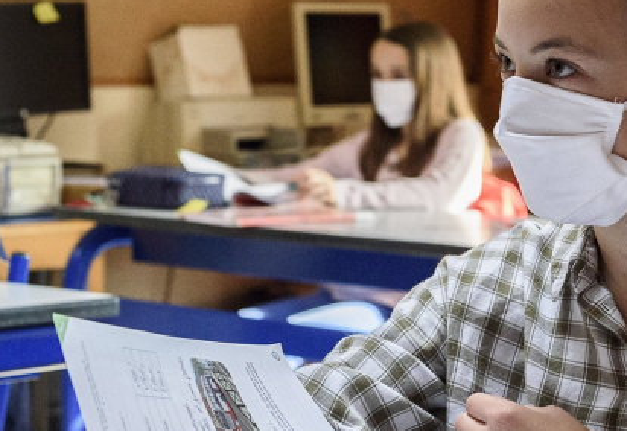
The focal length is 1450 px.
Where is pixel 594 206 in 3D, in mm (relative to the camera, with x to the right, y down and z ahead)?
(216, -7, 1115)

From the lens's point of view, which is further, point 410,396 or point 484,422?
point 410,396

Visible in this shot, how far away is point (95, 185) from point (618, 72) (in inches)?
142

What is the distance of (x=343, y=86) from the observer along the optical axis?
563 centimetres

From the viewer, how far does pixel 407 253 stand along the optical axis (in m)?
3.05

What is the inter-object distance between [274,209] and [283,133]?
1649mm

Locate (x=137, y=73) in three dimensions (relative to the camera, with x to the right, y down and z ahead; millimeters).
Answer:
(-635, -512, 5264)

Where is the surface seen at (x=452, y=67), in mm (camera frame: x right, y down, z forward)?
(399, -423, 4151)

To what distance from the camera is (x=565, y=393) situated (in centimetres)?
114

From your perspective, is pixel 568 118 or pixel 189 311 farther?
pixel 189 311

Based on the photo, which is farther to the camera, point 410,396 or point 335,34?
point 335,34

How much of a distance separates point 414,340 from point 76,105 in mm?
3791

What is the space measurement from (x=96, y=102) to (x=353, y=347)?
13.0ft

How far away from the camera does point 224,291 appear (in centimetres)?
560

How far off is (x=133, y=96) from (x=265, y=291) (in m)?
0.96

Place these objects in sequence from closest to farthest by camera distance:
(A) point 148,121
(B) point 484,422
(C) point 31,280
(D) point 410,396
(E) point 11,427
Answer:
(B) point 484,422 → (D) point 410,396 → (E) point 11,427 → (C) point 31,280 → (A) point 148,121

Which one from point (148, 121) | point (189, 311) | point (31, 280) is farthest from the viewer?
point (148, 121)

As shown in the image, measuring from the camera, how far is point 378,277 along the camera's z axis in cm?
321

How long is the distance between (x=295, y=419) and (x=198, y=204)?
2582mm

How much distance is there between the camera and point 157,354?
3.61ft

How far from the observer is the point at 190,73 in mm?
5135

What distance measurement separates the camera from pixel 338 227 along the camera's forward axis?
329 centimetres

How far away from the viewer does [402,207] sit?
12.6ft
